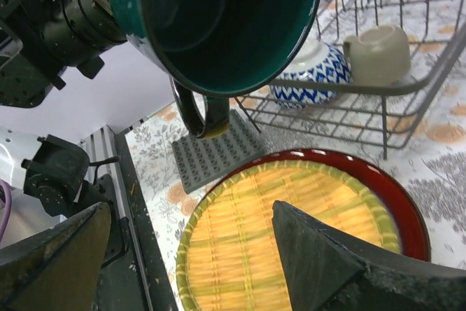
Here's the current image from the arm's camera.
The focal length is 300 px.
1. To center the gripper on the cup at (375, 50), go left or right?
Right.
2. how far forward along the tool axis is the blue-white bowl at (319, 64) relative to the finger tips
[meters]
Approx. 0.275 meters.
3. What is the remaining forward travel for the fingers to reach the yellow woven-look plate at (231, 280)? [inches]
Approx. 0.5 inches.
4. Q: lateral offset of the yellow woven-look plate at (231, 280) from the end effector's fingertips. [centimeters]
3.4 centimeters right.
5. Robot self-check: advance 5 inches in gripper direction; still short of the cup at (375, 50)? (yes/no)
Yes.
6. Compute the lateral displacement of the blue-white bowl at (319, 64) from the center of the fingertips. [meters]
0.166 meters right.
